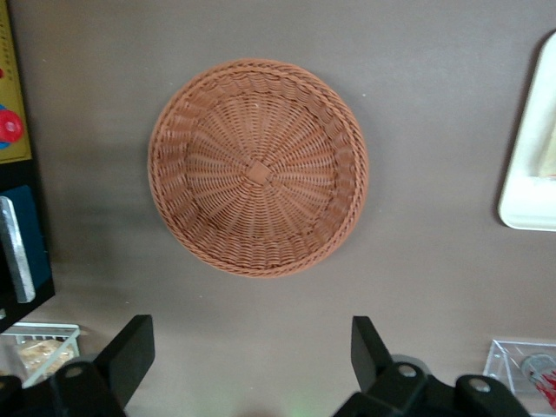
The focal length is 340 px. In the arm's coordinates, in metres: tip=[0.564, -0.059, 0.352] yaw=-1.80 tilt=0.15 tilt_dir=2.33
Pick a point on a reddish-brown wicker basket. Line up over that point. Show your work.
Reddish-brown wicker basket: pixel (258, 166)
Where the gripper would land: (290, 181)
Gap right in the picture ≈ -0.045 m
Gap up in the picture ≈ 0.021 m
Picture right, in the arm's axes = (cos(yaw), sin(yaw)) = (cos(-1.80), sin(-1.80)) = (-0.227, -0.974)
Picture up, in the arm's axes = (-sin(yaw), cos(yaw)) = (0.974, -0.227)
Move = gap right * picture right + gap up * picture up = -0.045 * (-0.227, -0.974) + 0.021 * (0.974, -0.227) = (0.031, 0.039) m
Target = tip + move = (0.564, -0.059) + (0.031, 0.039) = (0.595, -0.020) m
Distance to move = sqrt(0.031^2 + 0.039^2) = 0.050 m
Lined up before the move (within 0.02 m)? 0.050 >= 0.02, so no
